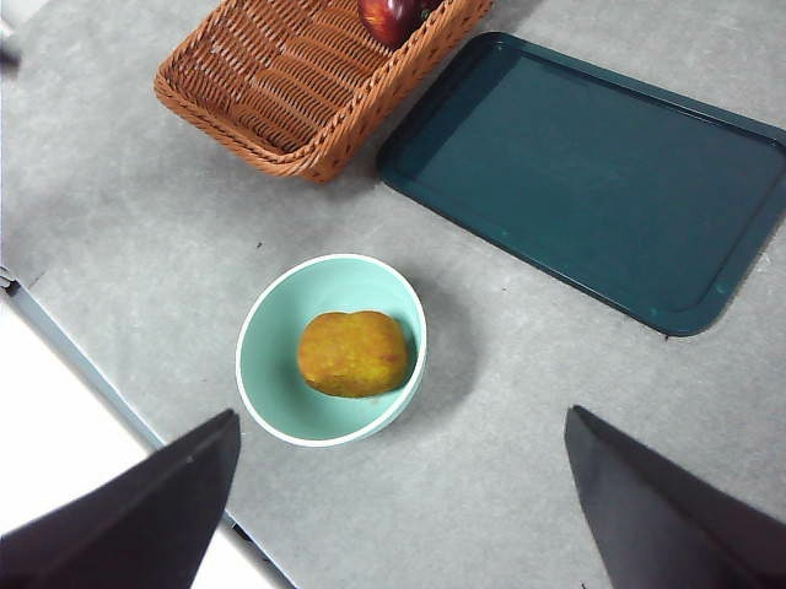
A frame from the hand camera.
Input: will need to grip the yellow-brown fruit at 353,354, how wide is it
A: 14.9 cm
B: 6.9 cm
Output: B
Input: How far away from the viewer does the yellow-brown fruit at 353,354 sit?
A: 33.4 cm
B: 50.4 cm
Output: A
